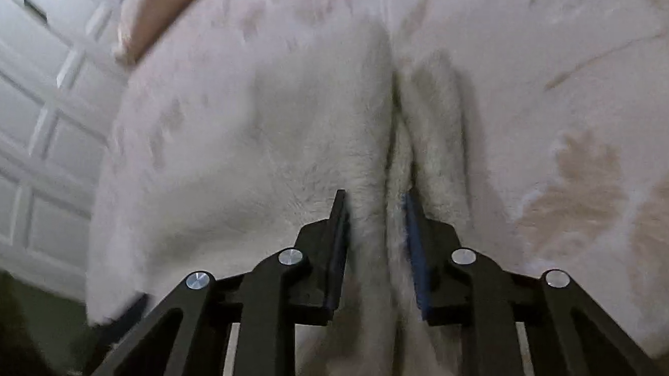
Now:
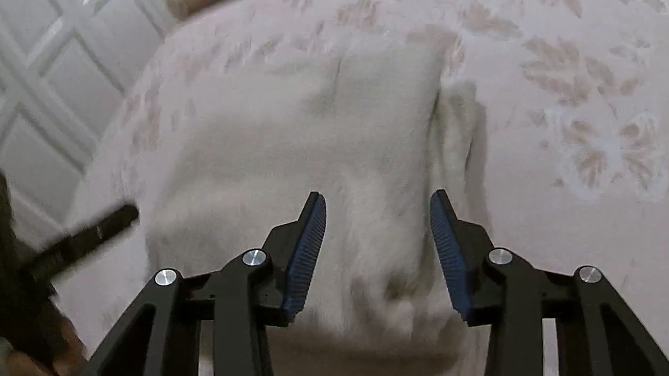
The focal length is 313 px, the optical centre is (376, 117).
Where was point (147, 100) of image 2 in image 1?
[118, 138]
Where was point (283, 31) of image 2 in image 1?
[182, 52]
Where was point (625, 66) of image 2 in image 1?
out of view
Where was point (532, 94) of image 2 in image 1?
[292, 30]
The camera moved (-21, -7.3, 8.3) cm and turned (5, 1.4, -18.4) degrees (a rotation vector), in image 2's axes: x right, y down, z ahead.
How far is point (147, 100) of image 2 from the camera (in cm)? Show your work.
Match in image 1: (118, 138)
Lens distortion: too large to triangulate
Depth by eye ≈ 48.4 cm
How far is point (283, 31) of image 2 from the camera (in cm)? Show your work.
Match in image 1: (182, 52)
Lens distortion: too large to triangulate
Depth by eye ≈ 46.5 cm
